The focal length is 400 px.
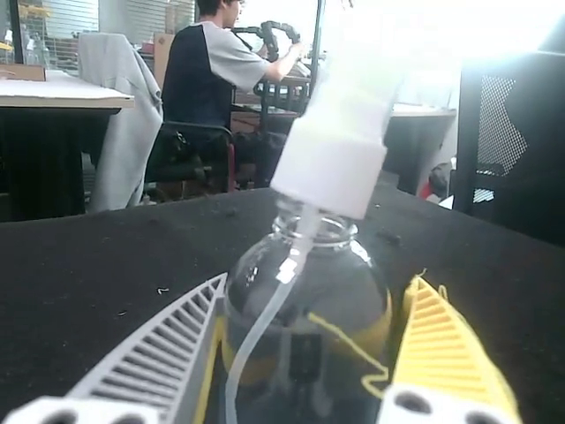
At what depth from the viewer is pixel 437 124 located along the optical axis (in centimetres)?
206.5

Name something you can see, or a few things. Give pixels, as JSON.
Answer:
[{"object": "clear bottle", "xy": [299, 336]}]

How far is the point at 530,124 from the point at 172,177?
56.41 inches

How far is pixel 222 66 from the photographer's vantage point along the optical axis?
175.3 cm

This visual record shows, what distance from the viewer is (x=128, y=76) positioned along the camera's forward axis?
4.613 feet

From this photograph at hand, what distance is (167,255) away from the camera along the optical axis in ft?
0.934

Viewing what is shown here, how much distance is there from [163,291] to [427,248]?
0.722 feet

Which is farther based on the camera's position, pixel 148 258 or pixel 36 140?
pixel 36 140

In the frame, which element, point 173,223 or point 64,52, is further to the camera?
point 64,52

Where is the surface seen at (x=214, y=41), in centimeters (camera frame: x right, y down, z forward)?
(-24.1, -69.5, 170.9)

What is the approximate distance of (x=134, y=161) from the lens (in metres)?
1.455

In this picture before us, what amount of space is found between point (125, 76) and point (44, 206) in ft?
1.689

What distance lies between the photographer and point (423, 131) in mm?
2098

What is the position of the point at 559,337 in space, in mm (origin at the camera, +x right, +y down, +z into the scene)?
(171, 78, 238)

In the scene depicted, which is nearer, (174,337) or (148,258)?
(174,337)

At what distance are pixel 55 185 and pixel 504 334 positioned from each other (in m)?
1.260

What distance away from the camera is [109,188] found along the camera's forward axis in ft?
4.658

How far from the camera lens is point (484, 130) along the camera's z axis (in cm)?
58.5
